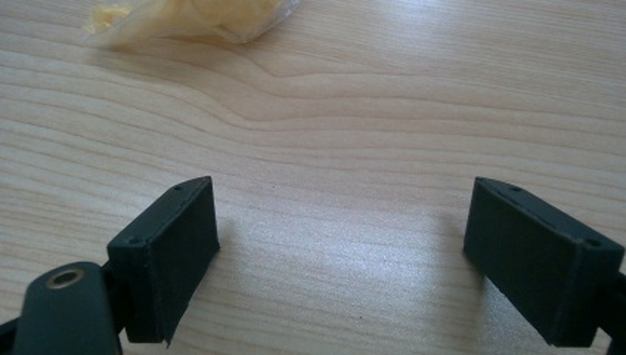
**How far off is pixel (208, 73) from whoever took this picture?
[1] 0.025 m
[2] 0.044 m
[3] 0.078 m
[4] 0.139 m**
4

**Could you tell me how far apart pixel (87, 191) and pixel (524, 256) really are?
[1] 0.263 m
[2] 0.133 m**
2

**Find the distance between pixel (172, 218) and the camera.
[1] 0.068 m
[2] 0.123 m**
1

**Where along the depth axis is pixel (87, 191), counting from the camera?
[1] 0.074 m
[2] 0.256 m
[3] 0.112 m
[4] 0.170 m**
3

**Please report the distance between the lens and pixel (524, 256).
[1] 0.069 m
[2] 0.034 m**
1

